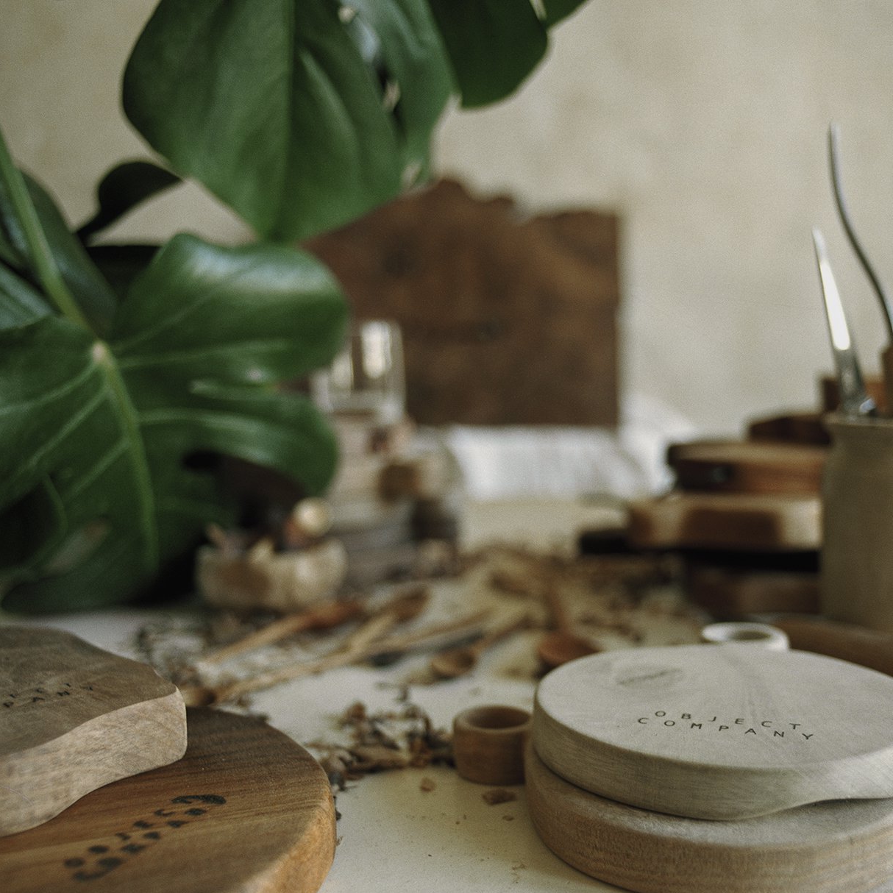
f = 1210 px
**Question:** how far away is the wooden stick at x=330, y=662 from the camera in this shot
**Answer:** 55.6 cm

